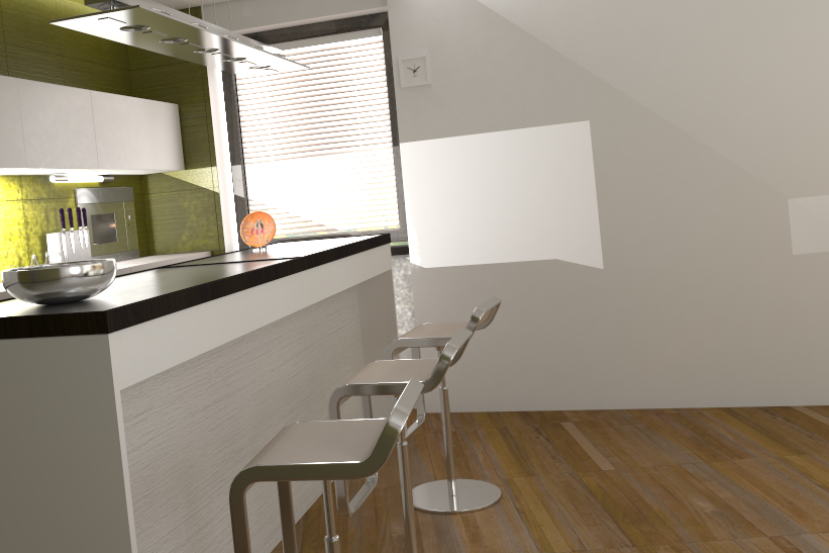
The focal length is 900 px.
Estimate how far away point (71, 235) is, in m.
4.917
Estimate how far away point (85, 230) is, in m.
5.048
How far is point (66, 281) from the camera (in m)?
2.464
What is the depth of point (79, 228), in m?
5.000
